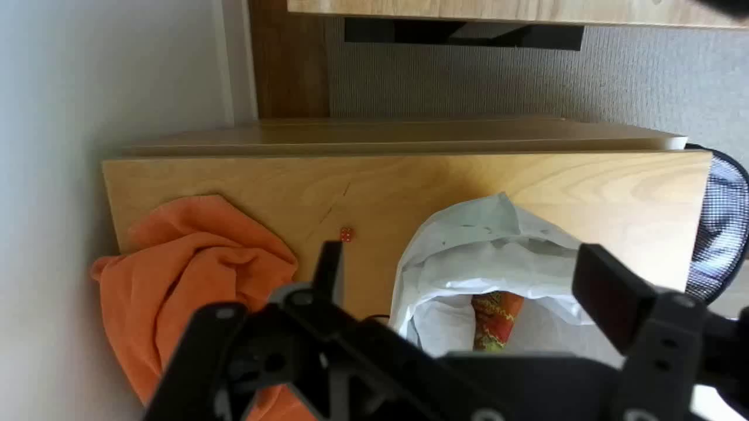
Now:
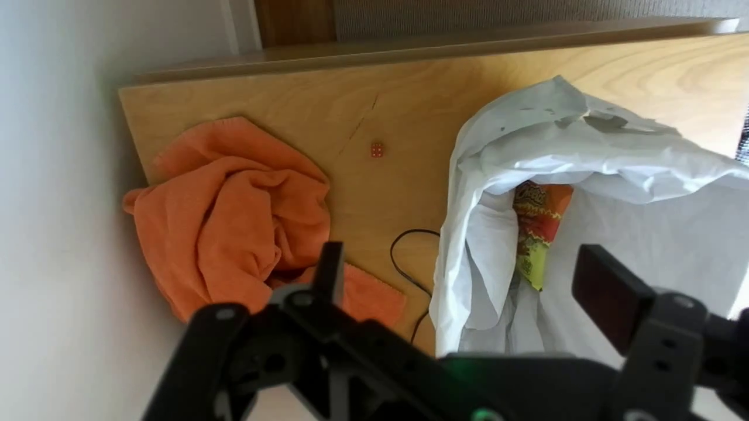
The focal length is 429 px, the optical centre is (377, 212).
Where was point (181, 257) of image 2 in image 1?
[138, 331]
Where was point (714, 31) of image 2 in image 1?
[664, 148]
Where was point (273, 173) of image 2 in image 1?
[242, 251]
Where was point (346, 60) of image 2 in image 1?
[322, 149]
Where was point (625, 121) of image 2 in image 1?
[557, 245]
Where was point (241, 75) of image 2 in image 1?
[221, 156]
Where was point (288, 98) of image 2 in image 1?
[264, 180]
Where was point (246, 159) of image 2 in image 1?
[218, 236]
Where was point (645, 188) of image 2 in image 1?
[573, 313]
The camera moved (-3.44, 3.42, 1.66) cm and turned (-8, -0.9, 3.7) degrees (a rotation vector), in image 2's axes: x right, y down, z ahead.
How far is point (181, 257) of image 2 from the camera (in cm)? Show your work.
In image 1: (138, 331)
Lens distortion: small
With the camera's turn undone = (138, 331) rotated by (8, 0.9, -3.7) degrees = (160, 282)
Parallax in y = 282 - 257 = 25 px
Pixels from centre = 282 - 212 = 70 px
Depth = (focal length · move down - pixels from centre · move ahead) / parallax = (429 · 3.42 - 70 · 1.66) / 25 = (1467.18 - 116.2) / 25 = 1350.98 / 25 = 54.0 cm
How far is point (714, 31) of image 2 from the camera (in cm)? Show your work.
In image 1: (664, 148)
Lens distortion: small
With the camera's turn undone = (664, 148) rotated by (8, 0.9, -3.7) degrees = (677, 64)
Parallax in x = 677 - 714 = -37 px
Pixels from centre = 677 - 377 = 300 px
Depth = (focal length · move right - pixels from centre · move ahead) / parallax = (429 · (-3.44) - 300 · 1.66) / (-37) = (-1475.76 - 498) / (-37) = -1973.76 / (-37) = 53.3 cm
